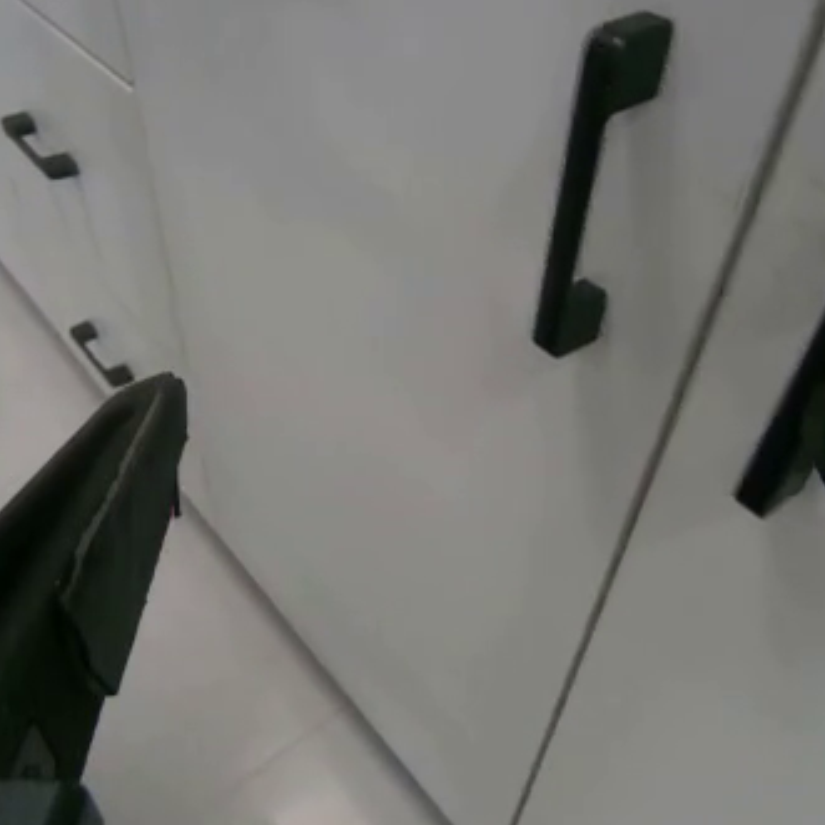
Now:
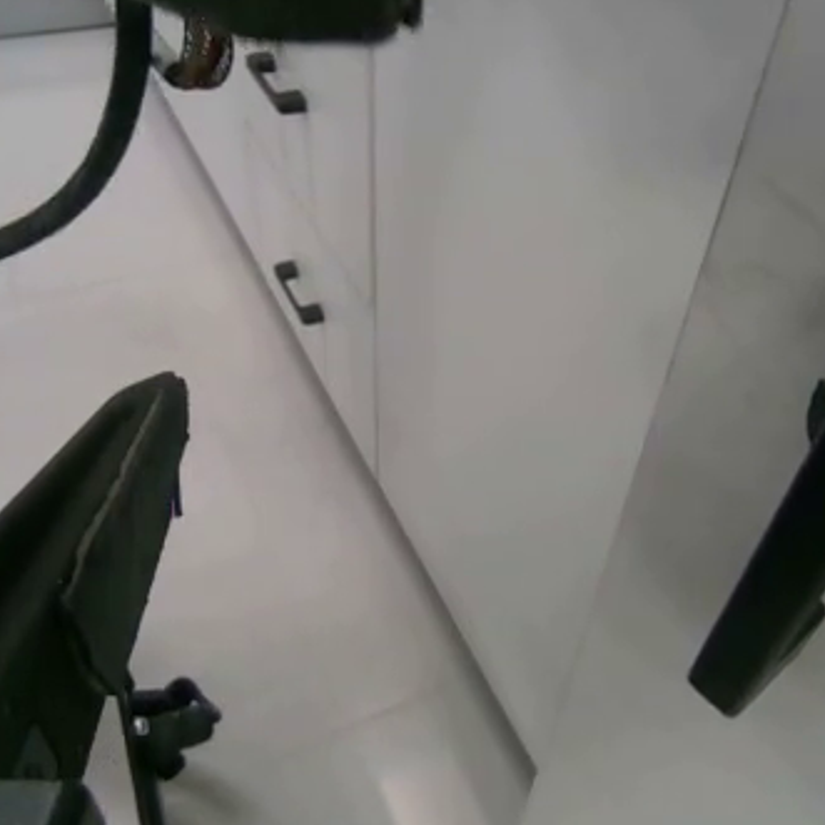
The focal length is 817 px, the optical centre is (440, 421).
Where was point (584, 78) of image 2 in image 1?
[354, 155]
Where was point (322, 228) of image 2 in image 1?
[115, 287]
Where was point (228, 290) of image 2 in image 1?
[22, 353]
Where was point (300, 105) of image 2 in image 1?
[70, 169]
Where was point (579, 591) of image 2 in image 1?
[434, 623]
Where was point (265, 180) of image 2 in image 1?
[44, 240]
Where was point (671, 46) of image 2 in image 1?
[428, 131]
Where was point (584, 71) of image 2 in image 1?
[352, 149]
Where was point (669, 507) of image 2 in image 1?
[500, 541]
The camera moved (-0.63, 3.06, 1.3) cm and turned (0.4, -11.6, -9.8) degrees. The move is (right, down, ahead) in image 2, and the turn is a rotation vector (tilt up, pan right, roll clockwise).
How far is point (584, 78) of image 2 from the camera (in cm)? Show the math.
In image 1: (354, 155)
Lens distortion: small
Without the rotation = (354, 155) rotated by (-0.4, 11.6, 9.8) degrees = (565, 163)
Parallax in y = 163 - 78 = 85 px
Pixels from centre = 163 - 421 = -258 px
Depth = (focal length * move down - pixels from centre * move ahead) / parallax = (817 * 3.06 - (-258) * 1.3) / 85 = (2500.02 - (-335.4)) / 85 = 2835.42 / 85 = 33.4 cm
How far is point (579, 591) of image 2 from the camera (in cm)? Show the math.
In image 1: (434, 623)
Lens distortion: small
Without the rotation = (434, 623) rotated by (-0.4, 11.6, 9.8) degrees = (565, 642)
Parallax in y = 642 - 591 = 51 px
Pixels from centre = 642 - 421 = 221 px
Depth = (focal length * move down - pixels from centre * move ahead) / parallax = (817 * 3.06 - 221 * 1.3) / 51 = (2500.02 - 287.3) / 51 = 2212.72 / 51 = 43.4 cm
